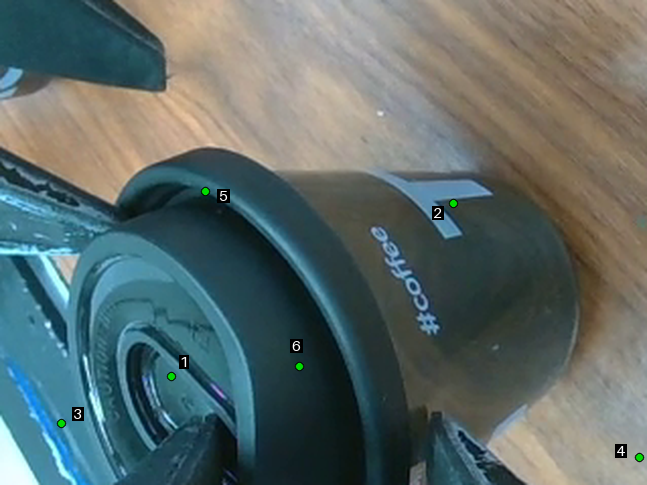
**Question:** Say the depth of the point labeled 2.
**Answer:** 17.1 cm

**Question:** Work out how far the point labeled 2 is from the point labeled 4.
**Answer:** 8.4 cm

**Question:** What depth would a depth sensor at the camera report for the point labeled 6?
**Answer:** 12.5 cm

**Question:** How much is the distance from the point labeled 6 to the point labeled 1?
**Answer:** 3.3 cm

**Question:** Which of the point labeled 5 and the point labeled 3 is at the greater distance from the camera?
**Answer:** the point labeled 3

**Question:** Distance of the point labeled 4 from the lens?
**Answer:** 19.4 cm

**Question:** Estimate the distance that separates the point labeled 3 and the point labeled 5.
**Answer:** 33.9 cm

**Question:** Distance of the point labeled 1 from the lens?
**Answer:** 14.6 cm

